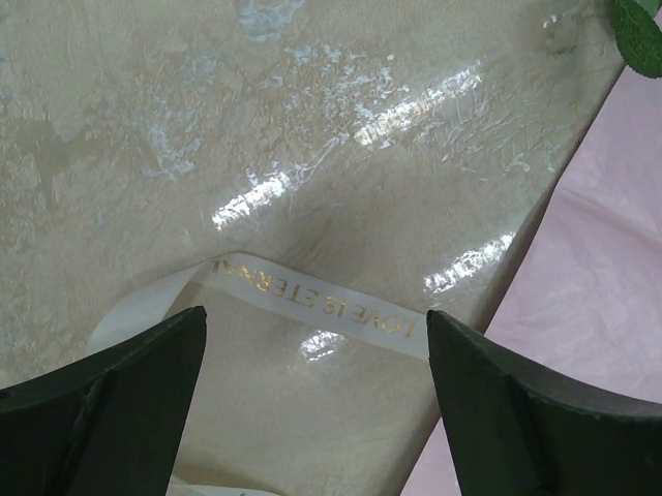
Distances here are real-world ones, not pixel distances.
point-to-point distance the spot at (68,89)–the spot at (631,162) = 282mm
the spot at (448,355) depth estimate = 122mm
camera depth of the spot at (91,125) = 203mm
estimated 3D distance, the spot at (91,125) to the spot at (309,351) = 163mm
estimated depth of the spot at (332,212) = 207mm
d(the spot at (78,396), the spot at (448,355)) = 95mm
